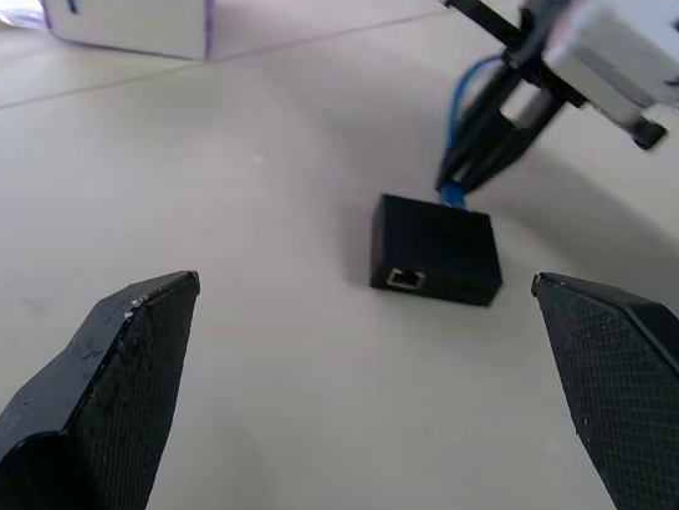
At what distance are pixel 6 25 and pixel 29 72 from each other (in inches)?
1.94

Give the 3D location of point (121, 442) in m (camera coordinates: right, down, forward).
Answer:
(-0.029, 0.025, 0.065)

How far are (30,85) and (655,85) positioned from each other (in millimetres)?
288

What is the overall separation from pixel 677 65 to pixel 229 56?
0.25 meters

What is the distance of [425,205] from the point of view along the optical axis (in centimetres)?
22.9

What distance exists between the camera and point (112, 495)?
0.206 feet

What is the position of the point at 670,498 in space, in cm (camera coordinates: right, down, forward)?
(4.1, 3.0, 6.2)

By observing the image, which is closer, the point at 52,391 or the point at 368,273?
the point at 52,391

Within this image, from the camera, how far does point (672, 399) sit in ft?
0.21

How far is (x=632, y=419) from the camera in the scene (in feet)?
0.23

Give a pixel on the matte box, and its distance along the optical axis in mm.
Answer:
(437, 250), 214 mm

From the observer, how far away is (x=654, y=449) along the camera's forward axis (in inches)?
2.58

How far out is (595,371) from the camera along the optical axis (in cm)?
8.1

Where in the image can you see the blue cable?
(450, 110)

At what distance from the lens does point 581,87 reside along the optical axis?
6.82 inches

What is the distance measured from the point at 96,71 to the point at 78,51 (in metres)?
0.02

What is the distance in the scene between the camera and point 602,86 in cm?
16.9

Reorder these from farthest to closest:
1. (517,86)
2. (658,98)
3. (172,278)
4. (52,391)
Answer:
(517,86), (658,98), (172,278), (52,391)

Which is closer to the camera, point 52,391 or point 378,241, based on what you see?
point 52,391
